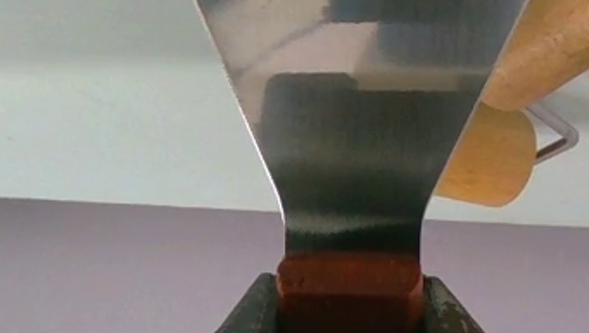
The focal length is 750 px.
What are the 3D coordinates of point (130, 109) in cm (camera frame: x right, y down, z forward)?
(-7.2, -2.5, 33.7)

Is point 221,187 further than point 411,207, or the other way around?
point 221,187

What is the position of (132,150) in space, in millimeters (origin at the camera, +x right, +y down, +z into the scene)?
(-81, -8, 386)

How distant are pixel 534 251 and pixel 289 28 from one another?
0.439m

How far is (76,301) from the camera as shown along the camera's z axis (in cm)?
52.8

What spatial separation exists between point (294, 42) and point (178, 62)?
0.193 meters

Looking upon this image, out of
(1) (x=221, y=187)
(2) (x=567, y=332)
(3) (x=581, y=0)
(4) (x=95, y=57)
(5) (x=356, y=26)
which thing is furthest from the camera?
(2) (x=567, y=332)

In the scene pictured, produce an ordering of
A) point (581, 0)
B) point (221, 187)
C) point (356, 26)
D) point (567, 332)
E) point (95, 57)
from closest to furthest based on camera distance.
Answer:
point (356, 26), point (581, 0), point (95, 57), point (221, 187), point (567, 332)

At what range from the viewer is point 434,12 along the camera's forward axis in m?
0.096

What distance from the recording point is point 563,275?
492 mm

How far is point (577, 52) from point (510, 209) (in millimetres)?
238

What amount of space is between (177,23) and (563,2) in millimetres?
128

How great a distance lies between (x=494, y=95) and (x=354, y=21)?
0.475ft

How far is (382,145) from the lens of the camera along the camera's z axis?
111 millimetres

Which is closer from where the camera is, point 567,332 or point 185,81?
point 185,81

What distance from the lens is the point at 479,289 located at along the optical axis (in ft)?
1.622

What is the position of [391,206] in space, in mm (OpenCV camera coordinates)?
(16, 6, 118)

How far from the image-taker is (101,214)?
54.6 cm

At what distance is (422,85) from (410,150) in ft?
0.038

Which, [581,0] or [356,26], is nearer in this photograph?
[356,26]

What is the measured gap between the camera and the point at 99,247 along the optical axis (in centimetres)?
53.8

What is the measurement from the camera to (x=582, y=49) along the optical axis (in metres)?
0.199

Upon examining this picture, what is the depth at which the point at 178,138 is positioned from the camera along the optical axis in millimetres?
367
